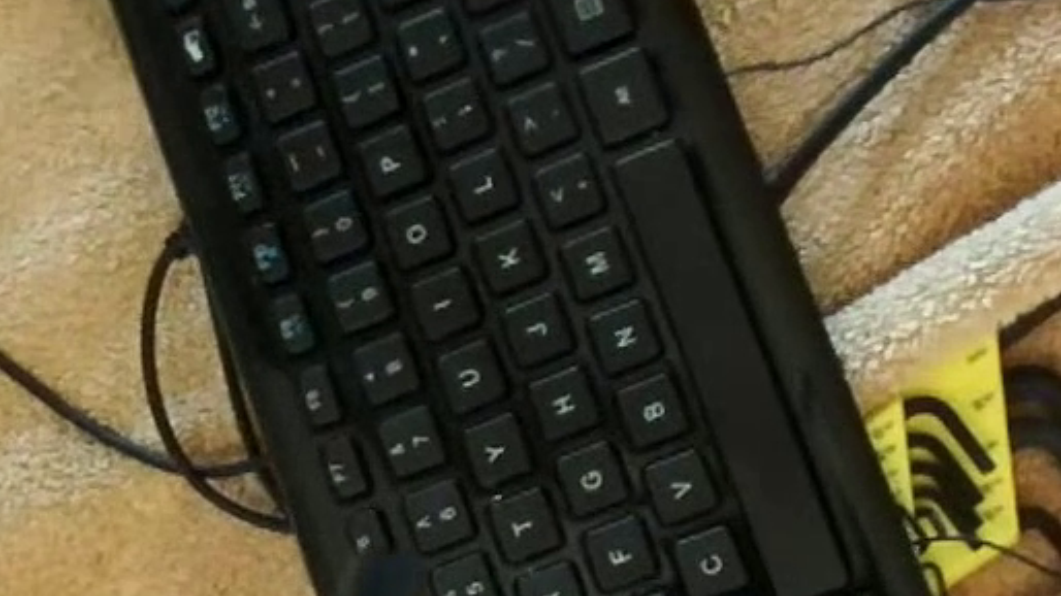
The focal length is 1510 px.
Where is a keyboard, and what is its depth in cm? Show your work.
Location: (552, 405)
Opposite edges: (255, 414), (776, 206)
Apparent size = √((776 − 255)² + (414 − 206)²) = 561 px
Actual size ≈ 13.6 cm
Distance from the camera = focal length × actual size ÷ apparent size = 1510 × 13.6 ÷ 561 = 36.6 cm
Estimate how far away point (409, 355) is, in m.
0.365
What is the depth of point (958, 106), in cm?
36.5
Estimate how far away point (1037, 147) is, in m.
0.367
